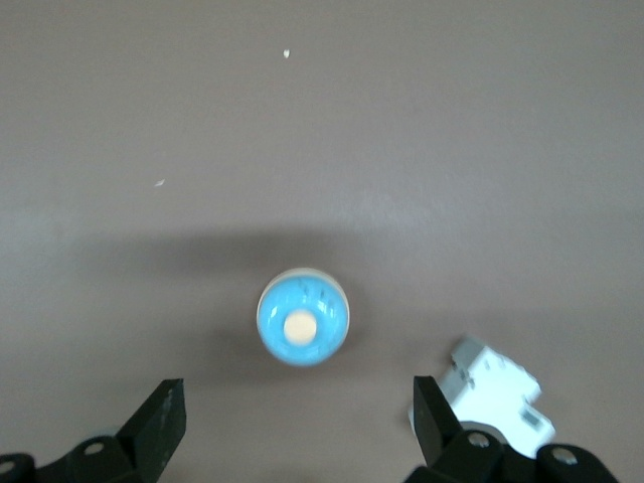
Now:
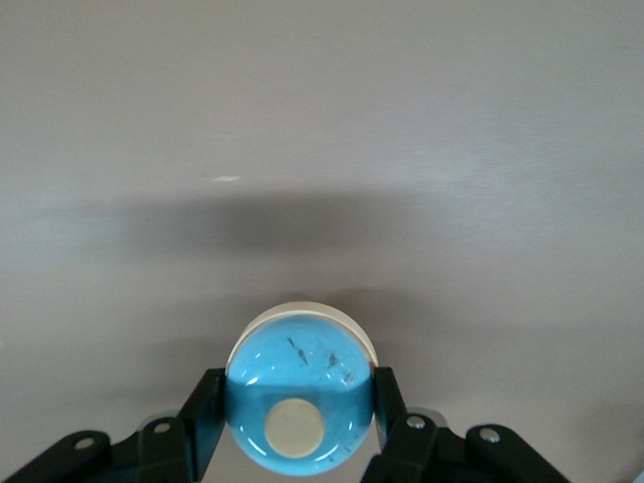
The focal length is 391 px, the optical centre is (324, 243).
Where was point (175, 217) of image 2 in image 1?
[127, 210]
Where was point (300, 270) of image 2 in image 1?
[215, 247]
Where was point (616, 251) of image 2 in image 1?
[421, 236]
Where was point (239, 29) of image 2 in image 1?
[177, 83]
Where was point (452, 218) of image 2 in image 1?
[317, 213]
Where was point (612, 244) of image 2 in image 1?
[418, 231]
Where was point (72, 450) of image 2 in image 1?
on the gripper
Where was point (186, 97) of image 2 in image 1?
[138, 126]
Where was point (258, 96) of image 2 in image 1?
[188, 128]
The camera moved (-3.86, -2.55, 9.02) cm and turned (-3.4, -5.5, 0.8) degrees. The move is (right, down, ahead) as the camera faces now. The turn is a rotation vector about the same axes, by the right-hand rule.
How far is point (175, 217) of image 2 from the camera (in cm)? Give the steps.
Same point in image 1: (127, 210)
Lens distortion: small
Corrected for the turn = (127, 210) rotated by (3.4, 5.5, -0.8) degrees = (170, 191)
Parallax in y = 191 - 217 = -26 px
Pixels from centre = 191 - 243 = -52 px
Depth = (focal length × move down - pixels from centre × move ahead) / parallax = (391 × (-2.55) - (-52) × 9.02) / (-26) = (-997.05 - (-469.04)) / (-26) = -528.01 / (-26) = 20.3 cm
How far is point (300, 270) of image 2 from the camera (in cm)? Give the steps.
Same point in image 1: (215, 247)
Lens distortion: small
Corrected for the turn = (215, 247) rotated by (3.4, 5.5, -0.8) degrees = (254, 225)
Parallax in x = 254 - 300 = -46 px
Pixels from centre = 254 - 324 = -70 px
Depth = (focal length × move right - pixels from centre × move ahead) / parallax = (391 × (-3.86) - (-70) × 9.02) / (-46) = (-1509.26 - (-631.4)) / (-46) = -877.86 / (-46) = 19.1 cm
